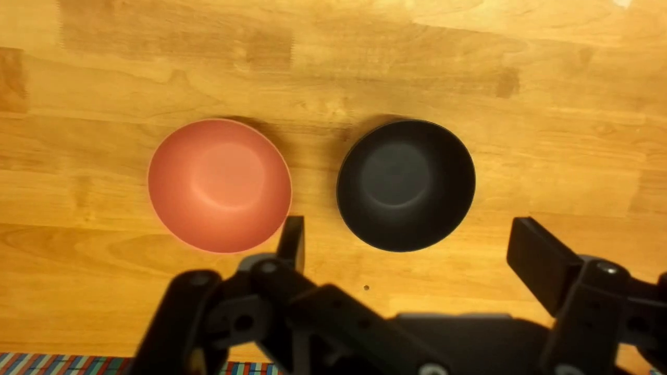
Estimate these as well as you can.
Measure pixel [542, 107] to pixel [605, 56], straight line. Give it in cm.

About 10 centimetres apart.

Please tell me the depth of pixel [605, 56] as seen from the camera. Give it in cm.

Estimated at 50 centimetres.

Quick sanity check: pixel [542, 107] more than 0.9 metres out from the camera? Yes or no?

no

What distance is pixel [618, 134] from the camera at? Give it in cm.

53 centimetres from the camera.

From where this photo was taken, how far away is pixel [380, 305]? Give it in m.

Depth: 0.60 metres.

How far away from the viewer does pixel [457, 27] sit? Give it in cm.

It's about 48 centimetres away.

